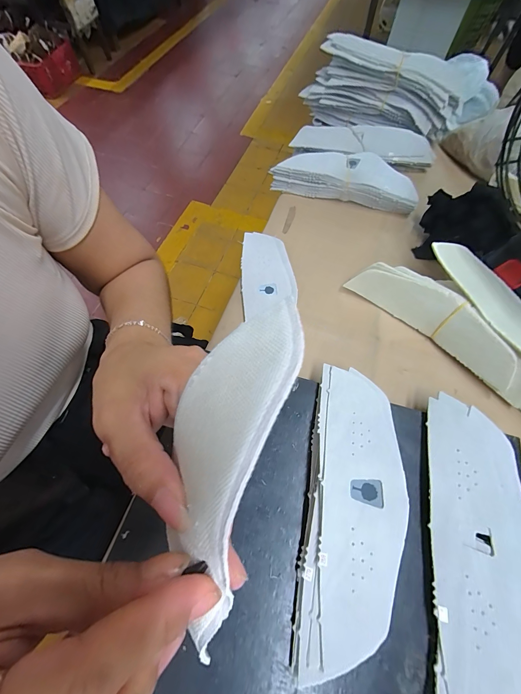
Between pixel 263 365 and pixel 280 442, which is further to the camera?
pixel 280 442

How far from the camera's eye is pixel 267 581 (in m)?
0.218

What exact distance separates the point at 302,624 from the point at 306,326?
259 mm

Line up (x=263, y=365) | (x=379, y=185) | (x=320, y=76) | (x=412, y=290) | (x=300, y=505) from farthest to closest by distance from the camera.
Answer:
(x=320, y=76)
(x=379, y=185)
(x=412, y=290)
(x=300, y=505)
(x=263, y=365)

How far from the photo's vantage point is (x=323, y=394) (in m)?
0.267

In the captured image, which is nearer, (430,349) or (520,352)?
(520,352)

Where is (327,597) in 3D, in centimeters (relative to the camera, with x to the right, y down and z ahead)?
(4.5, 16.5, 19.7)

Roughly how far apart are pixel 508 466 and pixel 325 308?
0.722 feet

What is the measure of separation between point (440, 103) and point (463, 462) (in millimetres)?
495

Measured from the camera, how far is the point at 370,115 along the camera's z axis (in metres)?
0.463

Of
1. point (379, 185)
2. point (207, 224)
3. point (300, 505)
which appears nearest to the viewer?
point (300, 505)

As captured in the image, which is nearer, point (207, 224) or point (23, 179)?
point (23, 179)

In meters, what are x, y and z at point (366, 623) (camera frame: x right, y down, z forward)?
(0.068, 0.176, 0.192)

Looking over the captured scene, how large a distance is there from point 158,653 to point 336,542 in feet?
0.475

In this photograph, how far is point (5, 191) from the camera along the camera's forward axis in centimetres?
17.2

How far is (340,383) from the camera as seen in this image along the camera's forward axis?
0.267m

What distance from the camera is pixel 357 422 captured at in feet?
0.802

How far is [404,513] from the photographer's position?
20.7cm

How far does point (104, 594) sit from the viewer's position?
10.0 centimetres

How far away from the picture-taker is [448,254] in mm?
308

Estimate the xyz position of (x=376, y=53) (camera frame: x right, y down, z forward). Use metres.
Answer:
(0.168, -0.425, 0.402)

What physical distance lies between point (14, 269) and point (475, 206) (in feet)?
1.573

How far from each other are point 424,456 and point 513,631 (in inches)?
4.30
